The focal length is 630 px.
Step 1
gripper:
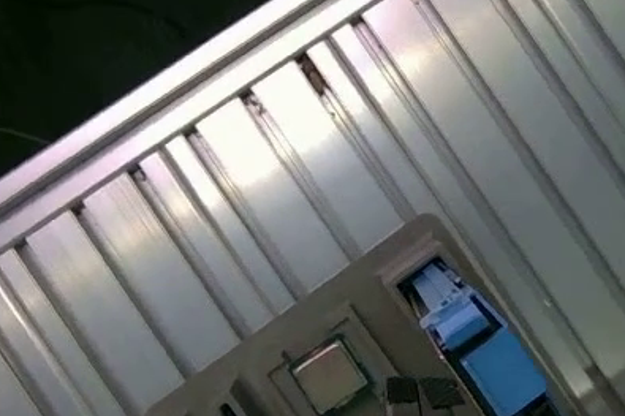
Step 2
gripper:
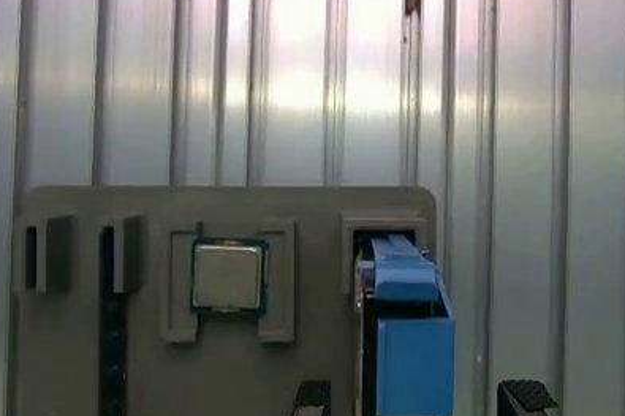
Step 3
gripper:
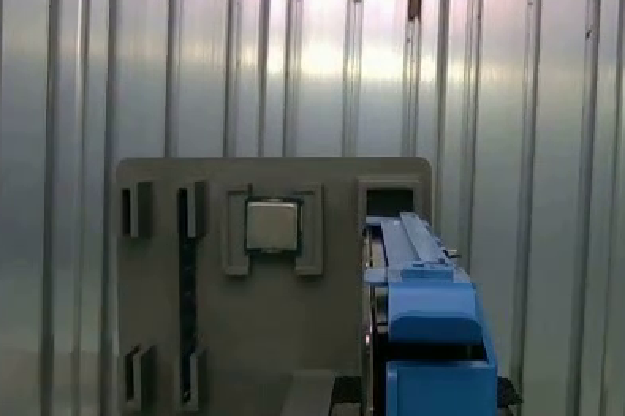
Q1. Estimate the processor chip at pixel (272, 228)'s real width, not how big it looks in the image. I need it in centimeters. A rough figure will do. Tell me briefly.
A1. Measured across, the processor chip at pixel (272, 228) comes to 3 cm.

